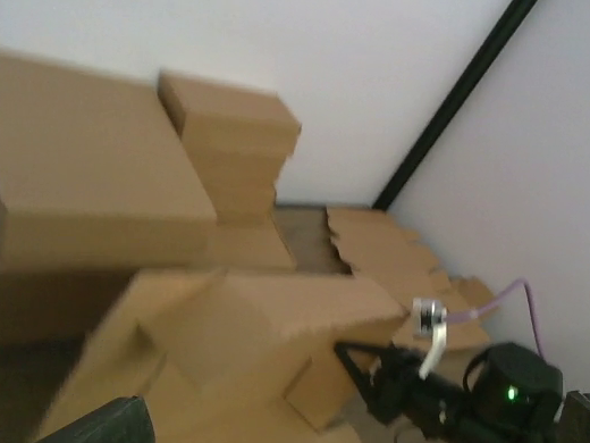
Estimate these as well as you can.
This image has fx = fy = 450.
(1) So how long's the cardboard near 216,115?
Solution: ~19cm
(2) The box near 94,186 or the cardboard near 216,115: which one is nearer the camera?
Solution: The box
